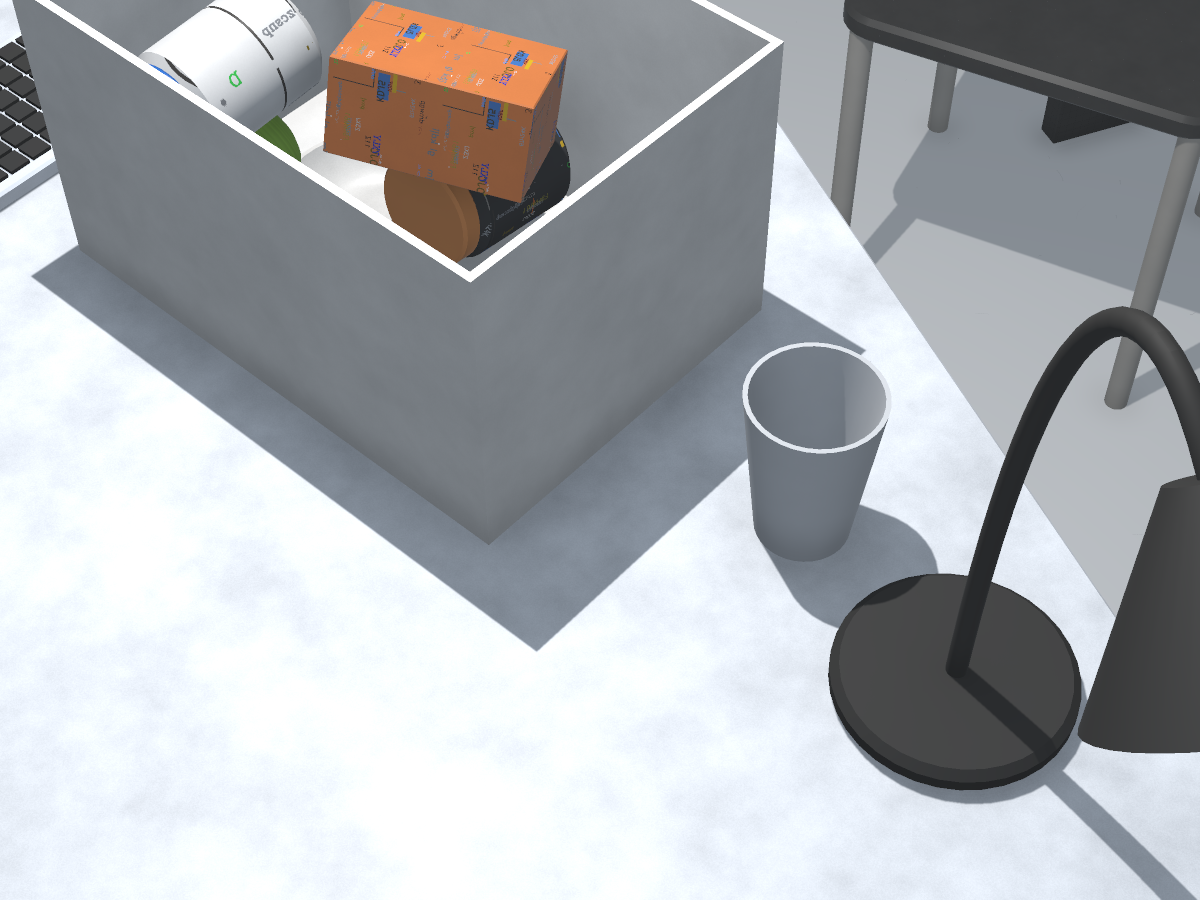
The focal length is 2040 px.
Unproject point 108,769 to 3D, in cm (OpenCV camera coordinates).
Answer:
(-26.8, 17.4, 111.2)

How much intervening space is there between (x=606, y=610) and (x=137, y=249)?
15.55 inches

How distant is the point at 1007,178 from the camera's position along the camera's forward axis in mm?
2761

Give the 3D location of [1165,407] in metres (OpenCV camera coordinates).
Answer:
(0.692, -0.052, 2.493)

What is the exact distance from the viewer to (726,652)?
1162mm

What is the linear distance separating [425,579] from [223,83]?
325 mm

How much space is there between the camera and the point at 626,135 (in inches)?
51.84

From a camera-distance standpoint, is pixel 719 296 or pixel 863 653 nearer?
pixel 863 653

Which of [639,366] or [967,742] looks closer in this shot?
[967,742]

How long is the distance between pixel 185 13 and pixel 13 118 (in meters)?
0.189

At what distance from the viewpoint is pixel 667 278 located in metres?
1.211

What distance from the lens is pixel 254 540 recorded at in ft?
3.985

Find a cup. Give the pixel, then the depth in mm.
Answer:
[811,415], 1197 mm

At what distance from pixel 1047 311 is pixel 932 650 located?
1.535m

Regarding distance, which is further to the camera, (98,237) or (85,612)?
(98,237)

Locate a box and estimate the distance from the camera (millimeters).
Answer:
[443, 100], 1205 millimeters

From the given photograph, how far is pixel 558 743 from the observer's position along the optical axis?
112.3 centimetres

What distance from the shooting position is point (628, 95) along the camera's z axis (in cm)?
129.0

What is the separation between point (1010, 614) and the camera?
1.156m
